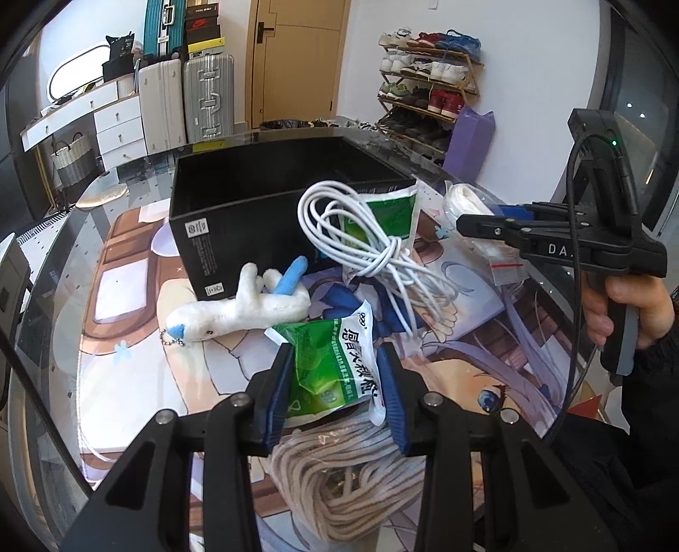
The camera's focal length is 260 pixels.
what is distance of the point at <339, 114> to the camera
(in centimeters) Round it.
228 cm
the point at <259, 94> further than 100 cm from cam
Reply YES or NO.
YES
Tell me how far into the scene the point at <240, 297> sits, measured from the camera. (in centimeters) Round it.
14 cm
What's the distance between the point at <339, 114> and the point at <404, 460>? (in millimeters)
2827 mm
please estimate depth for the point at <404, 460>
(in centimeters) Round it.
9 cm
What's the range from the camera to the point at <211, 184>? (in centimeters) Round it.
22 cm
